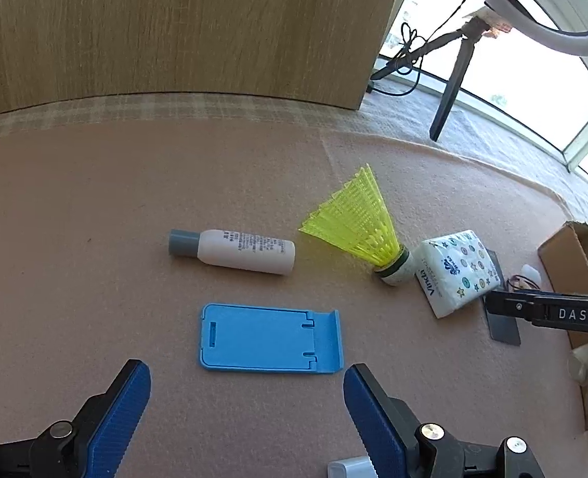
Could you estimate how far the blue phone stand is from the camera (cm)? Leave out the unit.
16.5

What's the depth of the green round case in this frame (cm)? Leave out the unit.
not found

